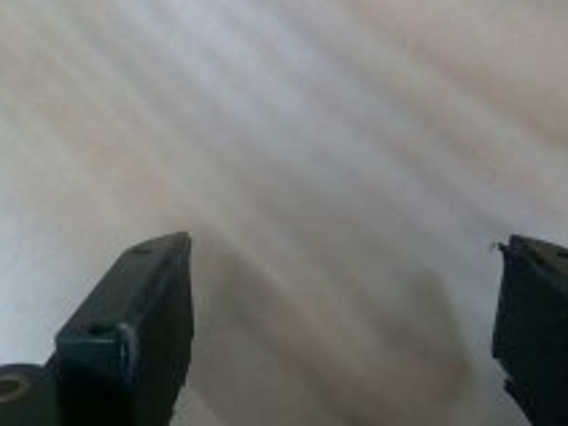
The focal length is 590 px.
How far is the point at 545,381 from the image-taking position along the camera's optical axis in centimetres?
8.1

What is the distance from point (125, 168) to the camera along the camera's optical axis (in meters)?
0.122

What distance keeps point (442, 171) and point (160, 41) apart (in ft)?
0.219

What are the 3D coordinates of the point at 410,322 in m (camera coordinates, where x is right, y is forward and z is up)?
(0.026, 0.117, -0.022)

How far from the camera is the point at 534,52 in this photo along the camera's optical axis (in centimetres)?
13.2

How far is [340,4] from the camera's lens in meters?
0.133

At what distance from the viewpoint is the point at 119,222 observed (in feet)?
0.391

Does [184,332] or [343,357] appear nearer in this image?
[184,332]

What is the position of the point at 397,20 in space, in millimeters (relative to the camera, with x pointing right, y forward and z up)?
(25, 132, 42)

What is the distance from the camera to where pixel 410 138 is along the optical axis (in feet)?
0.413

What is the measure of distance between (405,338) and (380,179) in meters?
0.033

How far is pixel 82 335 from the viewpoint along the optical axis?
0.214ft

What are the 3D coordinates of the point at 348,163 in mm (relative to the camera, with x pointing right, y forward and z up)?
(14, 124, 10)

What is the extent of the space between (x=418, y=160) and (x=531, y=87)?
3.1 cm

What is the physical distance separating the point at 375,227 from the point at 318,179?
0.051 ft

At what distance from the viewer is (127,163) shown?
12.2 centimetres

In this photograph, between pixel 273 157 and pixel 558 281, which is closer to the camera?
pixel 558 281

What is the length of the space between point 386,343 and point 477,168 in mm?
42

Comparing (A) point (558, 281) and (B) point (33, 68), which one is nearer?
(A) point (558, 281)

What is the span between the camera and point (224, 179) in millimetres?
122

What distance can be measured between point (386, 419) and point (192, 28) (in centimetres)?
9.1
